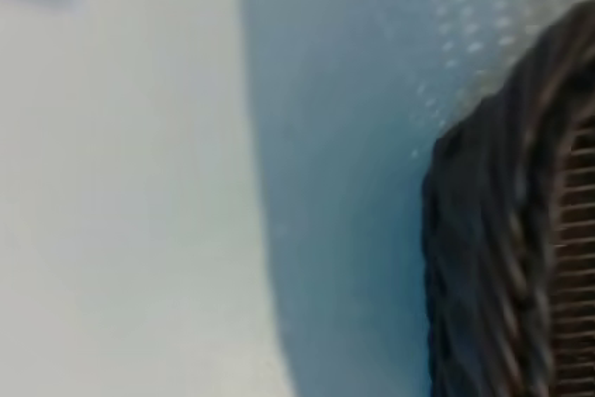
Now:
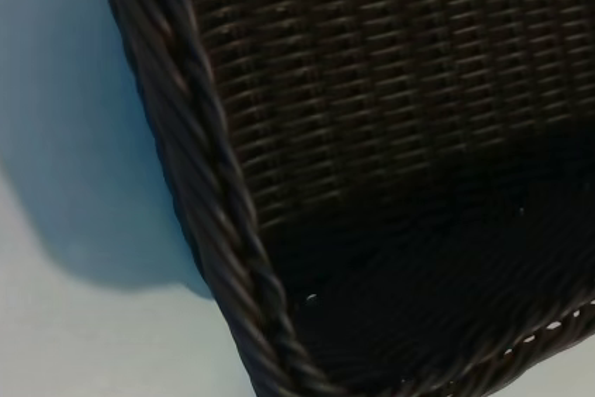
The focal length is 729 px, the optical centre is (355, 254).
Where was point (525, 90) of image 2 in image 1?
out of view
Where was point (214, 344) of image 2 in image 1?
out of view
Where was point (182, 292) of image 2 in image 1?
out of view
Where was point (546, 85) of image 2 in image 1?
out of view
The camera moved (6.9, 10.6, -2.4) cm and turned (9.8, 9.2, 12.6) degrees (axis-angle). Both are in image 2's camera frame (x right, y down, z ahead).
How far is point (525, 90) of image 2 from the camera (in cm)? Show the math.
In image 1: out of view, so can't triangulate
Estimated depth ≈ 31.5 cm
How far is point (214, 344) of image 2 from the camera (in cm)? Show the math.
In image 1: out of view, so can't triangulate
Estimated depth ≈ 29.1 cm
